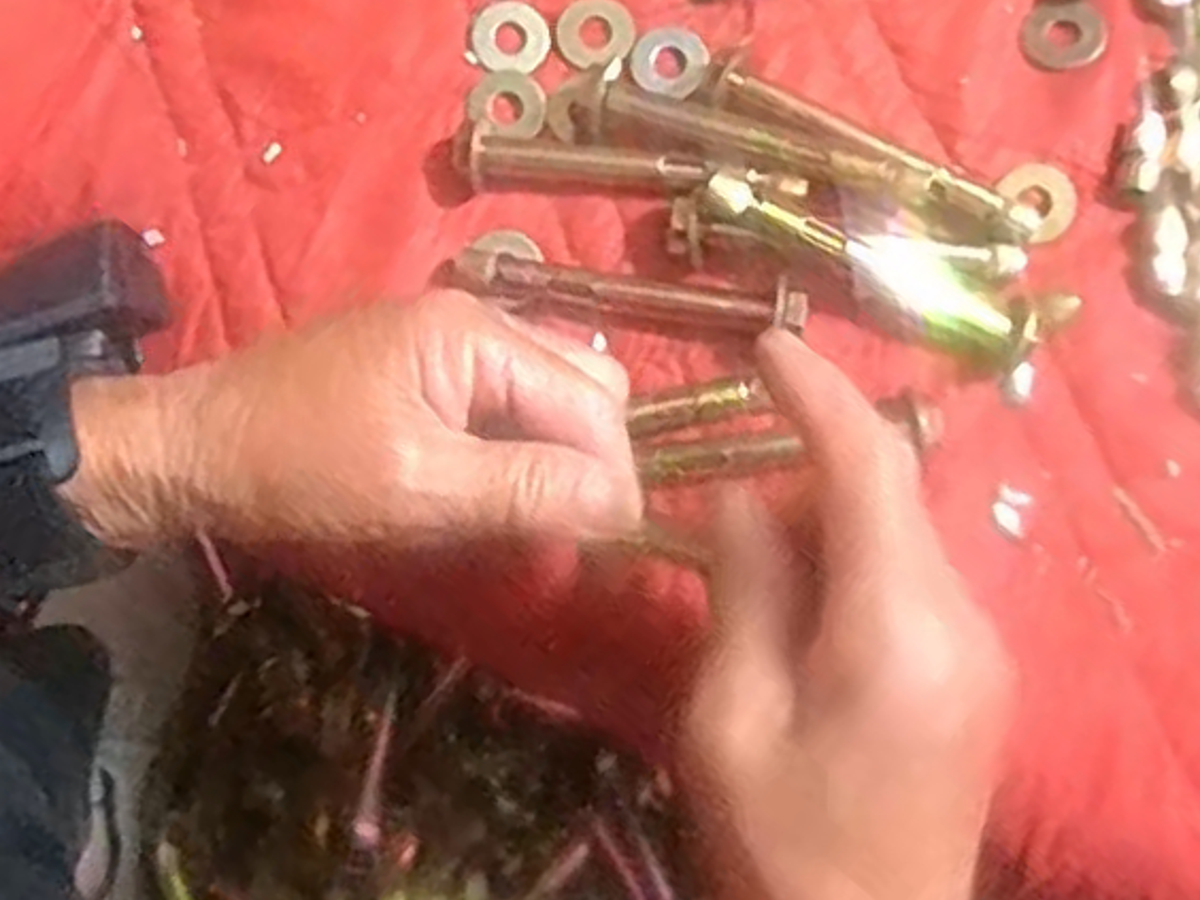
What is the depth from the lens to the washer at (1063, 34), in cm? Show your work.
Opposite edges: (1019, 34), (1107, 34)
Physical span across the view ≈ 2.8 cm
Apparent span = 1107 - 1019 = 88 px
Focal length ≈ 1240 px
Depth = focal length · physical span / apparent span = 1240 · 2.8 / 88 = 39.5 cm
